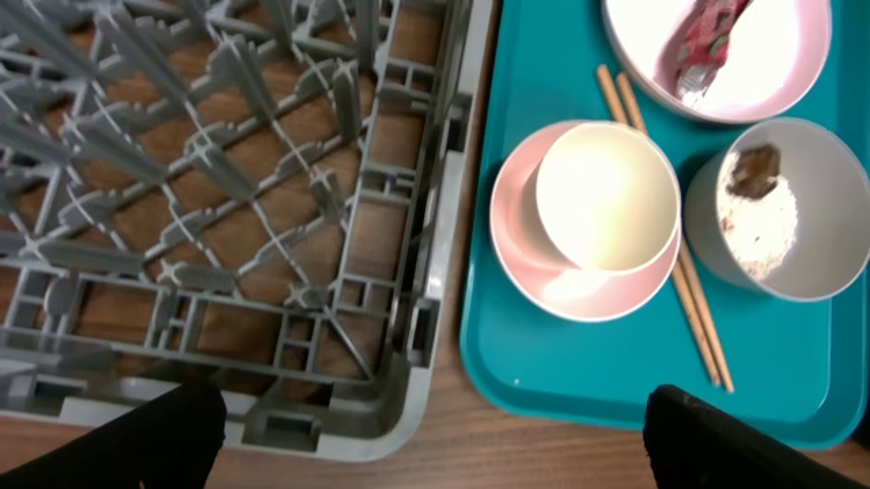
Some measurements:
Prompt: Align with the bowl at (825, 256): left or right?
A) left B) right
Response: B

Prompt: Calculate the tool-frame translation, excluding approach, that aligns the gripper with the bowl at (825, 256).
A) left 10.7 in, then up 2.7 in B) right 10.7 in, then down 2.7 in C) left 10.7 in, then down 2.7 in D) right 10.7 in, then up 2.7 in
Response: B

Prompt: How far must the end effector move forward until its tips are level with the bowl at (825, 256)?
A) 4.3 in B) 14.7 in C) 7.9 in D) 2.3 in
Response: C

